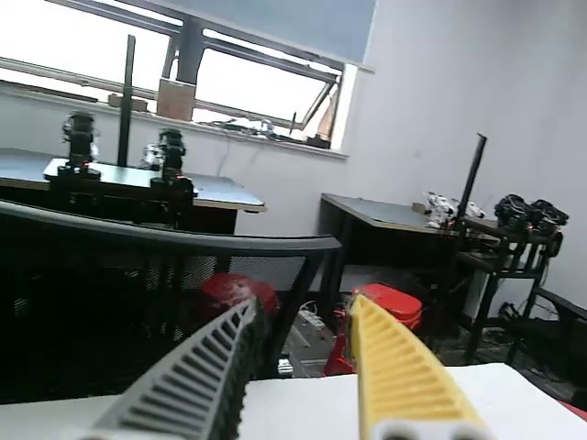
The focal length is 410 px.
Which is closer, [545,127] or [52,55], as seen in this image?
[52,55]

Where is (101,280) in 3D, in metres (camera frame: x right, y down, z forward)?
(-0.268, 0.083, 0.576)

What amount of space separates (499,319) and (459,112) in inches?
58.83

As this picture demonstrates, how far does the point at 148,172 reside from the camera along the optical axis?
4.814 ft

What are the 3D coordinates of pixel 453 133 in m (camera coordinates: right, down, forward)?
(1.119, -0.618, 2.926)

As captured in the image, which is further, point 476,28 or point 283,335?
point 476,28

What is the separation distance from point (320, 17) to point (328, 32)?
9.0 centimetres

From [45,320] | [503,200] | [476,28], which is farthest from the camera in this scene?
[476,28]

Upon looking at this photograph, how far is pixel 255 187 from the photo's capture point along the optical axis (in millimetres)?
2563

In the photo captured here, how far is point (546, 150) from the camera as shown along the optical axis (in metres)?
2.918

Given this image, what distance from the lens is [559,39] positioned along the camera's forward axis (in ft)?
9.374

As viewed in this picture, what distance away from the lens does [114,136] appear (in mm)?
2166

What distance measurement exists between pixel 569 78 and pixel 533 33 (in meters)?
0.402

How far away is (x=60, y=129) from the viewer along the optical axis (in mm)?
2113

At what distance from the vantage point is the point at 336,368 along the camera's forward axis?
2026mm

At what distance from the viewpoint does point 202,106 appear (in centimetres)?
241.0

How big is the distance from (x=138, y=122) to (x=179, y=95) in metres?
0.259

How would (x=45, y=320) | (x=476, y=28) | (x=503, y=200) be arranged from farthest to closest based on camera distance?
(x=476, y=28) > (x=503, y=200) > (x=45, y=320)

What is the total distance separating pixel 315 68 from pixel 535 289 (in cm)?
171.6

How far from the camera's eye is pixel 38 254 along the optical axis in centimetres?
52.9

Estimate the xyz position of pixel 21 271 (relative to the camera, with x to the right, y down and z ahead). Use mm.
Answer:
(-365, 68, 555)

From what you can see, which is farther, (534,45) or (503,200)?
(534,45)

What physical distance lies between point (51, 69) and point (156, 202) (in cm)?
133.6
